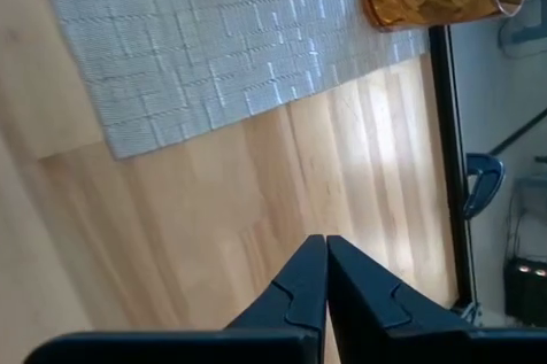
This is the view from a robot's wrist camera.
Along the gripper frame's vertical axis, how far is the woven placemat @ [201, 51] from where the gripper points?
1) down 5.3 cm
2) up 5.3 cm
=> 2
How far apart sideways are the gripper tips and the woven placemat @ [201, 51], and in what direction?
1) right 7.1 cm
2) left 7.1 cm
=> 2
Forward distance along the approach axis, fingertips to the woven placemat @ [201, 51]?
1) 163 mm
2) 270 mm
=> 1
